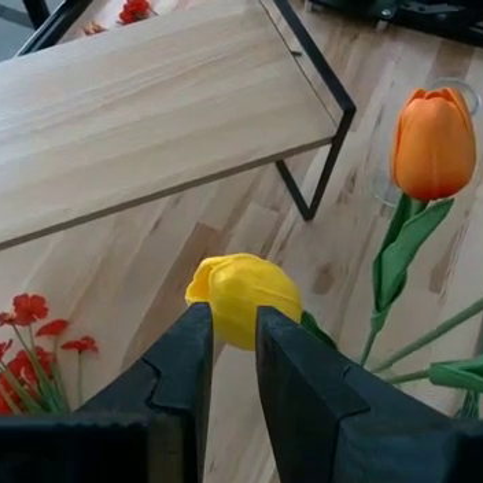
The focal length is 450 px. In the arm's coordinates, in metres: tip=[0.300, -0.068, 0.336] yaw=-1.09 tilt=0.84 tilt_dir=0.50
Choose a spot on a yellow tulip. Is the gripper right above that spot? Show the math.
Yellow tulip: at (246, 294)
Spot straight below the gripper: (219, 443)
Error right in the picture: about 0.005 m
Error up in the picture: about 0.025 m
Picture right, in the arm's axes = (cos(yaw), sin(yaw)) = (cos(-1.09), sin(-1.09)) = (0.462, -0.887)
Picture up, in the arm's axes = (-sin(yaw), cos(yaw)) = (0.887, 0.462)
Move = error right * picture right + error up * picture up = 0.005 * (0.462, -0.887) + 0.025 * (0.887, 0.462) = (0.024, 0.007) m
New position = tip + move = (0.300, -0.068) + (0.024, 0.007) = (0.324, -0.061) m
Distance to move = sqrt(0.024^2 + 0.007^2) = 0.025 m
Lined up (within 0.02 m)? 0.025 >= 0.02, so no
